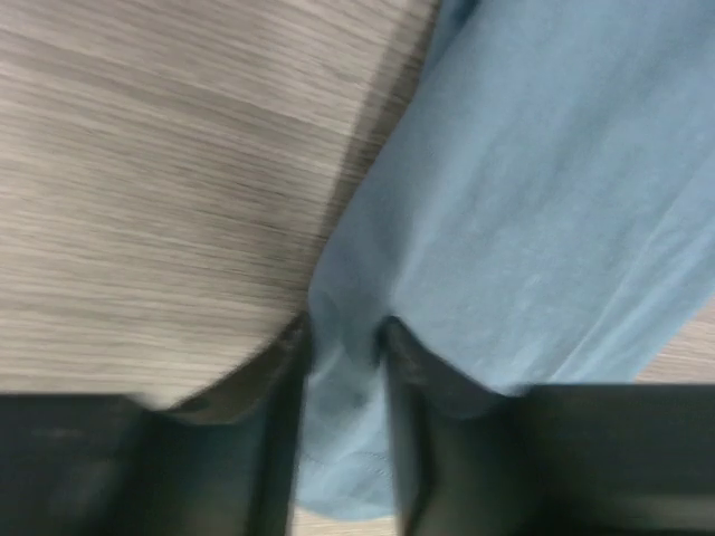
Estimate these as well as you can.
Which object, the blue t-shirt at (536, 201) or point (89, 55), has more distance to the camera?
=> The blue t-shirt at (536, 201) lies farther out.
Out of point (646, 139) and point (247, 202), which is closer in?
=> Point (247, 202) sits closer.
Which has the larger distance to the camera, point (472, 434) or point (169, 35)?
=> Point (169, 35) is further.
